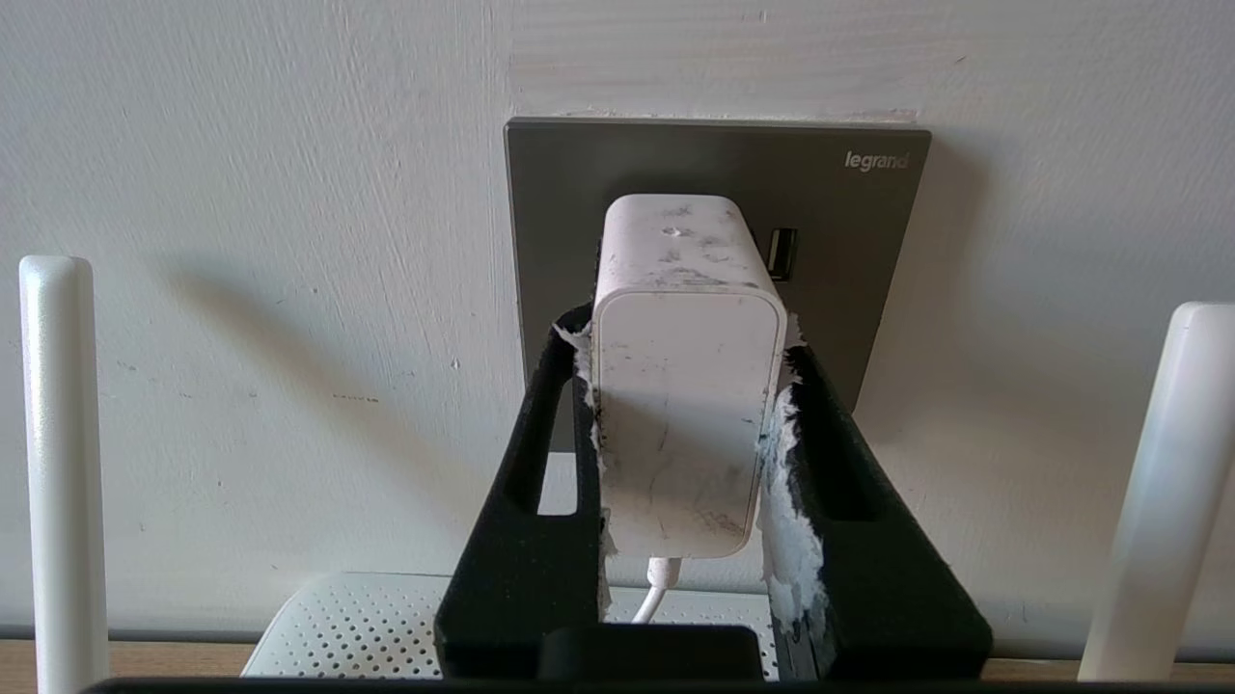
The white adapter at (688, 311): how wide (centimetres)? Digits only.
2.9
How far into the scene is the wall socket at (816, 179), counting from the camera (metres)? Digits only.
0.138
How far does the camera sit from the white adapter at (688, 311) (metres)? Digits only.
0.096
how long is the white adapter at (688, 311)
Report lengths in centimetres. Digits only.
7.1
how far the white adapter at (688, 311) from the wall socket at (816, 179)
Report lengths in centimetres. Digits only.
6.3
